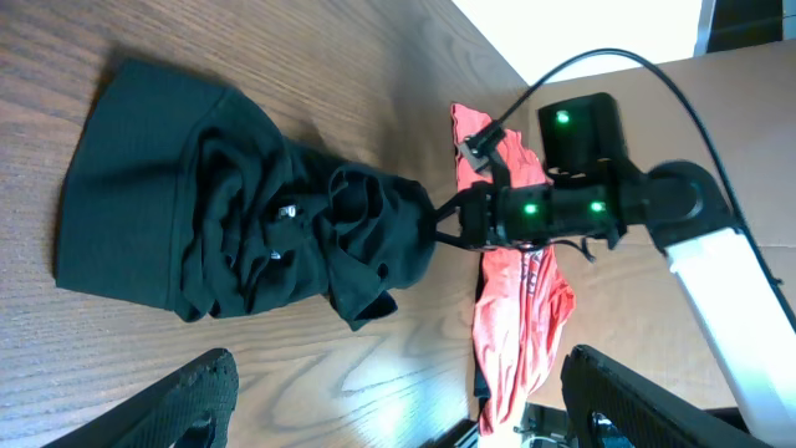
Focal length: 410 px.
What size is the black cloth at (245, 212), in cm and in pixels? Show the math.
Actual size ≈ 32.8 cm
Endpoints: (72, 166), (428, 262)
Apparent size = sqrt((428 - 72)^2 + (262 - 166)^2) = 369 px
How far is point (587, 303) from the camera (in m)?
0.969
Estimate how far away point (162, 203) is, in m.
0.274
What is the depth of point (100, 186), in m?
0.253
